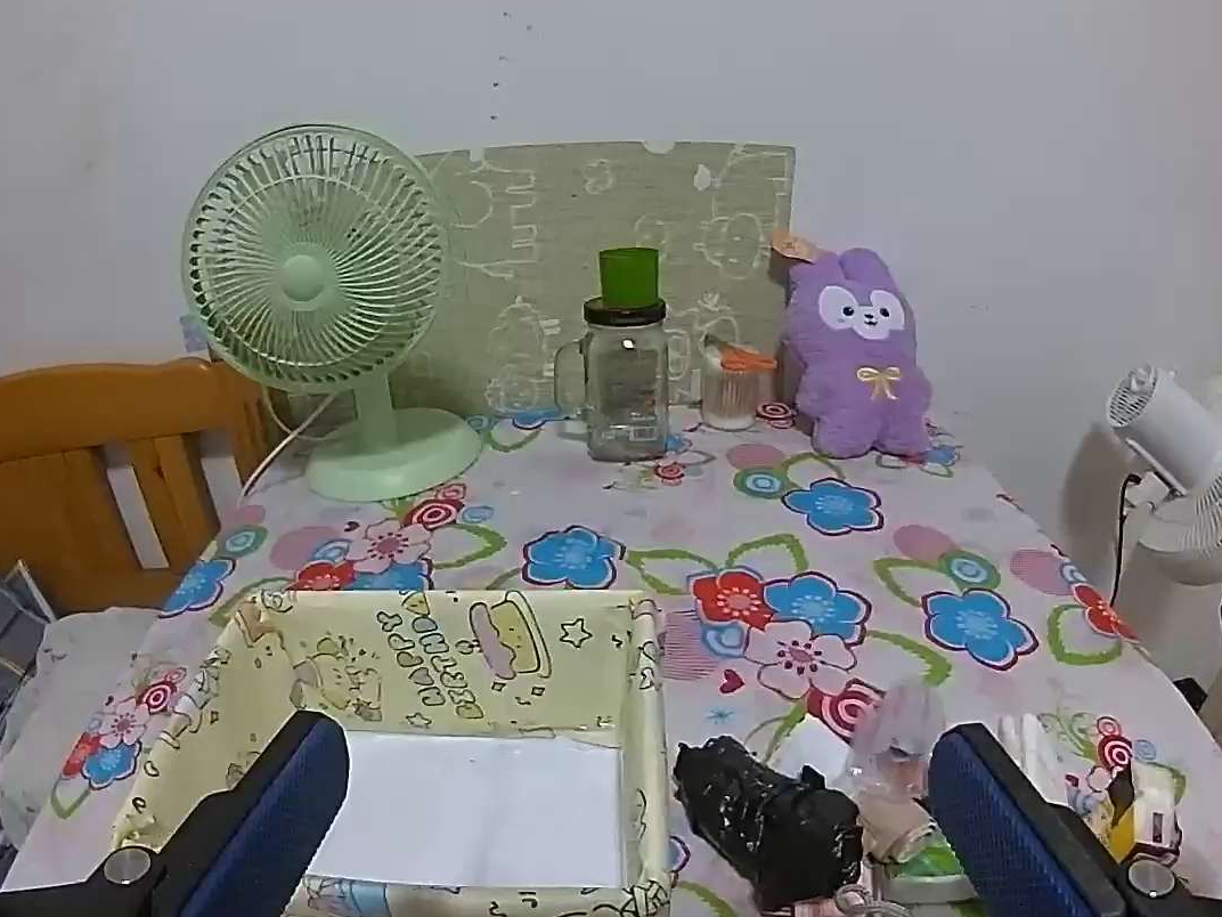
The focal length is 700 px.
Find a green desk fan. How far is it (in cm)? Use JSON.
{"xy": [314, 237], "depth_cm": 43.4}
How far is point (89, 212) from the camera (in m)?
0.57
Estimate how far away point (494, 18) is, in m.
0.55
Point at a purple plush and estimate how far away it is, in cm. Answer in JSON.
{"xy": [852, 330], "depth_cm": 63.0}
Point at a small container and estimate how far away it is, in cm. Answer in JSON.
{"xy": [624, 407], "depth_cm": 61.9}
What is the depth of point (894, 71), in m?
0.59
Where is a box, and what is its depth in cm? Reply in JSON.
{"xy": [567, 665], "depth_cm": 31.9}
